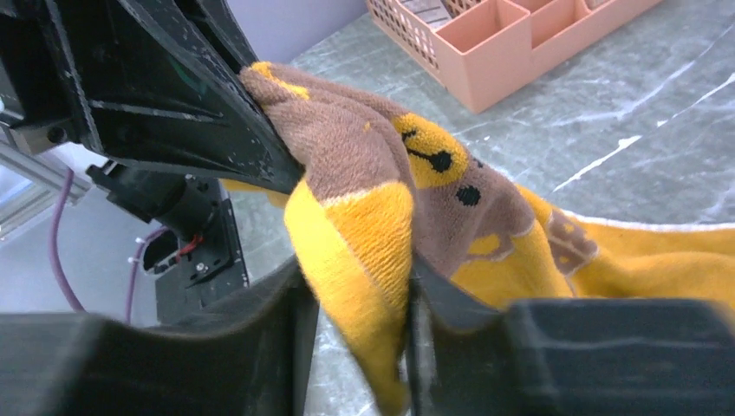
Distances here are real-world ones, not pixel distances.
Straight-line distance, the point at [491, 34] to the point at [497, 149]? Reply in plain English. Answer: Best guess: 15.0 cm.
Straight-line distance, the point at [362, 234] to the point at [27, 269]? Reply in plain English. Answer: Best guess: 78.6 cm.
Straight-line distance, the point at [185, 165] to the point at [60, 259]? Reply in plain English. Answer: Best guess: 63.7 cm.
Depth estimate for the point at [60, 259], please. Reply in plain English. Answer: 60.2 cm, roughly.
Could you check if the point at [27, 269] is closer to the camera than 100 cm? Yes or no? Answer: yes
Tell me the distance from the viewpoint to the point at [185, 165]. Reply in plain English. Answer: About 14.7 cm from the camera.
In terms of distance to the camera, which is greater: the point at [362, 234] or the point at [497, 149]? Reply in plain English. Answer: It's the point at [497, 149].
The point at [2, 114] — depth? Reply in plain English. Answer: 12.8 cm.
